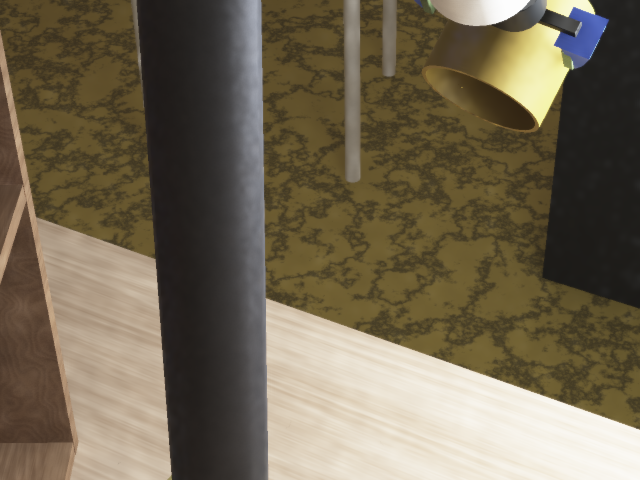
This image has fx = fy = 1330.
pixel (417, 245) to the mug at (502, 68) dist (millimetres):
1465
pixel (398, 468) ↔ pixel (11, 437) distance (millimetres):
308
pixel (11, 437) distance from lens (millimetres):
1059
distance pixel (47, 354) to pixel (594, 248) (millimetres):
1309
